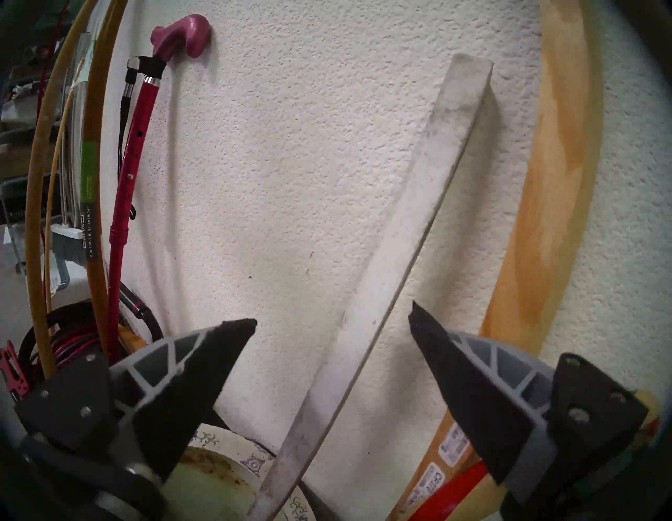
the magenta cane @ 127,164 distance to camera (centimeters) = 25.4
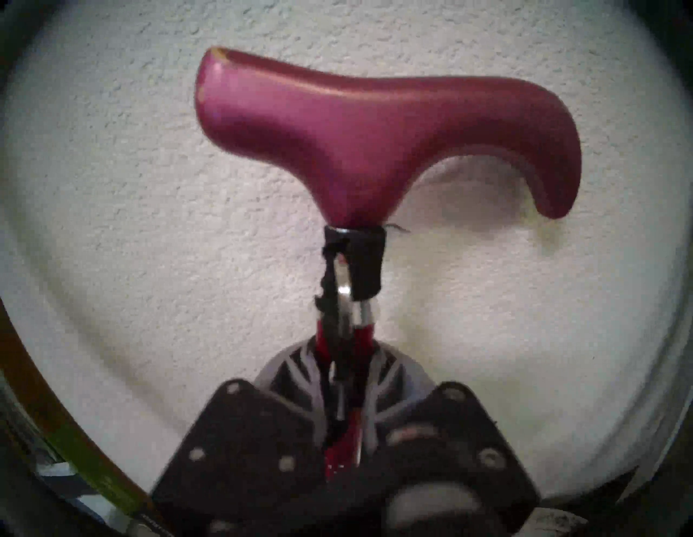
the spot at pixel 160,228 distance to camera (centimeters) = 12.1
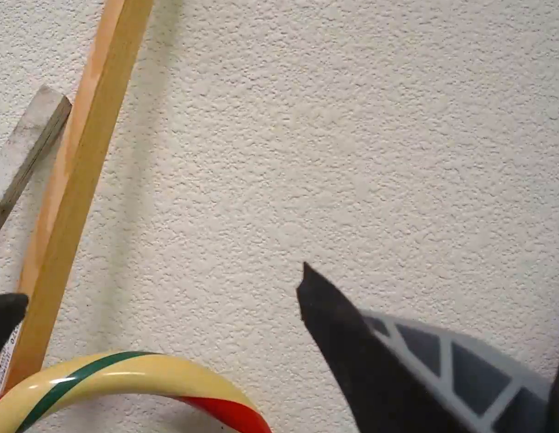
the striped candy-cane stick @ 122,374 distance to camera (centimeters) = 21.6
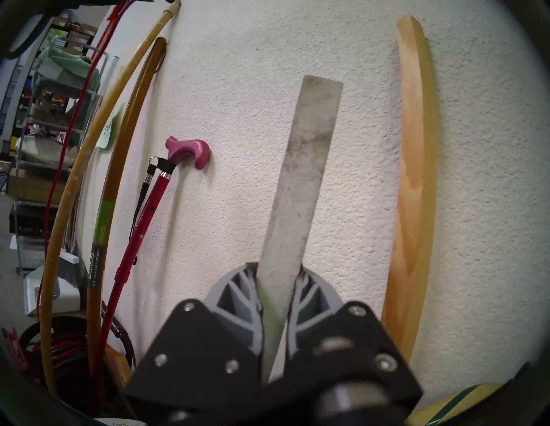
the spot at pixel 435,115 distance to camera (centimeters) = 13.6
